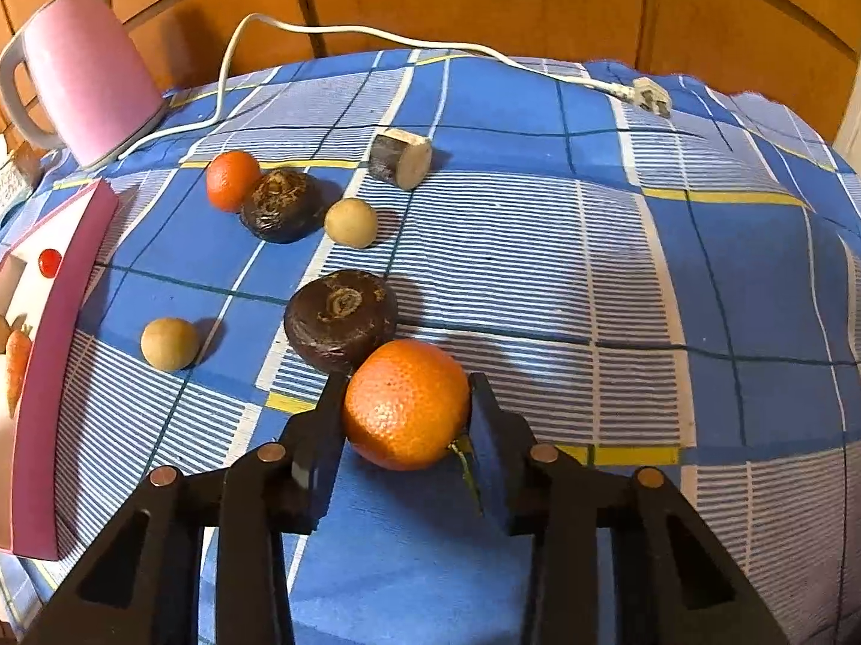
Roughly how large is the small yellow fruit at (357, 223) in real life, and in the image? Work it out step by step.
True size ≈ 2.5 cm
Edge pixels: (326, 214), (377, 229)
Size in the image = √((377 − 326)² + (229 − 214)²) = 53 px
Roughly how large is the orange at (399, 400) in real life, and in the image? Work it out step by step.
True size ≈ 3.4 cm
Edge pixels: (357, 370), (453, 439)
Size in the image = √((453 − 357)² + (439 − 370)²) = 118 px
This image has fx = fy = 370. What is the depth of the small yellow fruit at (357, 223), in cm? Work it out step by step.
Depth = focal length × true size ÷ size in the image = 370 × 2.5 ÷ 53 = 17.5 cm
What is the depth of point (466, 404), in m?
0.101
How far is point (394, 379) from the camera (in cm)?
9.8
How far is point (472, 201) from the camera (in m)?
0.195
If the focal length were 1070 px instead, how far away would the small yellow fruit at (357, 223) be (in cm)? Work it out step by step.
Depth = focal length × true size ÷ size in the image = 1070 × 2.5 ÷ 53 = 50.5 cm
